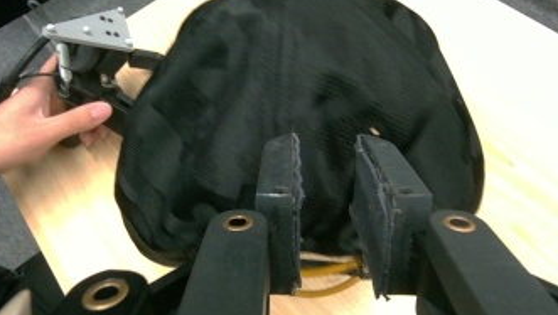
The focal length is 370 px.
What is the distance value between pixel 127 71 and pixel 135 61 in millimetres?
58

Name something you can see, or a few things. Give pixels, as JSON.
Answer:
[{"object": "stand", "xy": [326, 270]}, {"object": "cap", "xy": [300, 66]}]

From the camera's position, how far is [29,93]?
0.35 metres

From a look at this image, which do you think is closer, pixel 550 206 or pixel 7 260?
pixel 550 206

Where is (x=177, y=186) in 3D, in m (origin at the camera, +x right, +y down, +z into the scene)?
(-0.041, 0.012, 0.152)

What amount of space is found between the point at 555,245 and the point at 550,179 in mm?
66

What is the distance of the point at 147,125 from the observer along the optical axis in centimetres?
15.8

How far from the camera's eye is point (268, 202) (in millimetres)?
76

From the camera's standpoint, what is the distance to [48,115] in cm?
36.0

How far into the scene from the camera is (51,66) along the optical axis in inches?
14.39

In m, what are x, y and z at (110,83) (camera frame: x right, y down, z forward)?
(-0.169, -0.075, 0.371)

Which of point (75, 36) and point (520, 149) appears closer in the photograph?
point (75, 36)

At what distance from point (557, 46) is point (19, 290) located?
0.71 m

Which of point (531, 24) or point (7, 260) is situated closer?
point (531, 24)

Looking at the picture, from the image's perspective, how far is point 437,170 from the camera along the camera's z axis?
0.464 feet

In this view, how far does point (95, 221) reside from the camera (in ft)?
1.30

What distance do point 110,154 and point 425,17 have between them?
0.42 m

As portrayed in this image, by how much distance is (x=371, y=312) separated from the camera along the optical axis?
325mm
